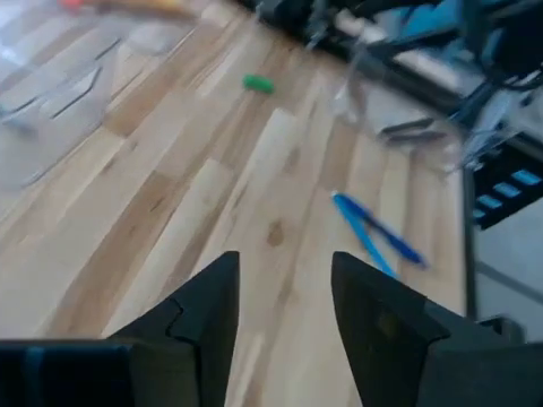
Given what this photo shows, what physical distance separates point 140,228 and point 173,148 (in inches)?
4.40

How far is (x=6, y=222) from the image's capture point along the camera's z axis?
1.030 feet

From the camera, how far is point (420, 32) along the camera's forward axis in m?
0.596

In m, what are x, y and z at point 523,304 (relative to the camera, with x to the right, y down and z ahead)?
(1.181, 0.476, 1.744)

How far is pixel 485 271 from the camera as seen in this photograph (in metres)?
1.777

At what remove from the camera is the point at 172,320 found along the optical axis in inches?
2.53

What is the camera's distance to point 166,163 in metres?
0.409

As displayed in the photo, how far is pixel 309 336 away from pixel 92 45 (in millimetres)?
439

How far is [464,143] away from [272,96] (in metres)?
0.351

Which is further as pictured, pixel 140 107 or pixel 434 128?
pixel 434 128

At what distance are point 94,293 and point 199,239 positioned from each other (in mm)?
110

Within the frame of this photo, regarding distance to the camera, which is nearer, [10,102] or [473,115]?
[10,102]

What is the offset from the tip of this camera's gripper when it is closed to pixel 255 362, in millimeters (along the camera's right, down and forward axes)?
(-21, 124, 219)

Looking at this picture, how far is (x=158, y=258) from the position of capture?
0.347m

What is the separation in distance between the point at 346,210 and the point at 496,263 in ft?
5.669

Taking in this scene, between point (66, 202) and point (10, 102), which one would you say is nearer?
point (66, 202)

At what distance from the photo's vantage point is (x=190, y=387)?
5.2 centimetres

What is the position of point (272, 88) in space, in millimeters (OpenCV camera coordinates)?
(0, -170, 544)

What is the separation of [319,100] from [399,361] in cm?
54.0

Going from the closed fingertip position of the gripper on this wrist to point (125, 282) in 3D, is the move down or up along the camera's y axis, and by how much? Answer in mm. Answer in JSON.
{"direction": "down", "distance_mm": 51}

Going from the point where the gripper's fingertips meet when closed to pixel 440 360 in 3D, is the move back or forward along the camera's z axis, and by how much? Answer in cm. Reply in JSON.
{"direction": "back", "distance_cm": 5.3}

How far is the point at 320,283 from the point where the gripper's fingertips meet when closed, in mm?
298

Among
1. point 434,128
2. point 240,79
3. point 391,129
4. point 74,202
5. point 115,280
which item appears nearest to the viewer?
point 115,280

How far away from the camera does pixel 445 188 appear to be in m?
0.565

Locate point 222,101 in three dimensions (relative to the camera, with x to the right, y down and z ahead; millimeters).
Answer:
(-67, -138, 493)

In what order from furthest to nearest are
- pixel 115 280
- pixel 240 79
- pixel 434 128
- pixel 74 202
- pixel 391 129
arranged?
pixel 434 128 → pixel 391 129 → pixel 240 79 → pixel 74 202 → pixel 115 280

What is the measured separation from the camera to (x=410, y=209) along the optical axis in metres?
0.510
